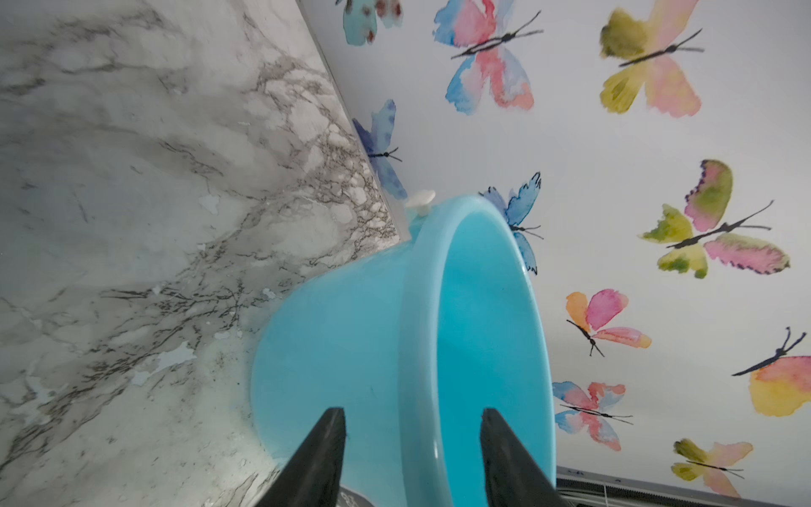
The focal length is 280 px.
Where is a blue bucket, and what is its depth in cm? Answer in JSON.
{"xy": [406, 339], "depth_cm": 10.7}
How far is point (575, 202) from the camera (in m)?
0.374
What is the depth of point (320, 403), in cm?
15.2
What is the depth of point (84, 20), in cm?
17.2
